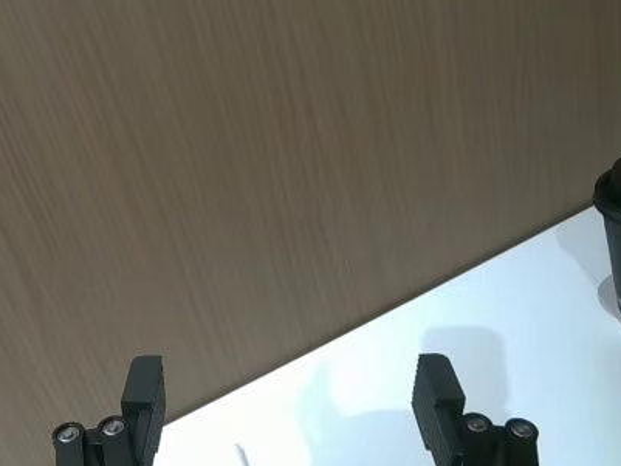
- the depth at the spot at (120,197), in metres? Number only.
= 0.366
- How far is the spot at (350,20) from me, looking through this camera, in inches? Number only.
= 16.2
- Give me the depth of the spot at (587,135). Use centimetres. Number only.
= 55.6
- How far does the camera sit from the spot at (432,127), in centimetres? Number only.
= 47.0
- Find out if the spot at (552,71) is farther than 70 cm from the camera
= nope
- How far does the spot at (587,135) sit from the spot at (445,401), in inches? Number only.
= 18.1
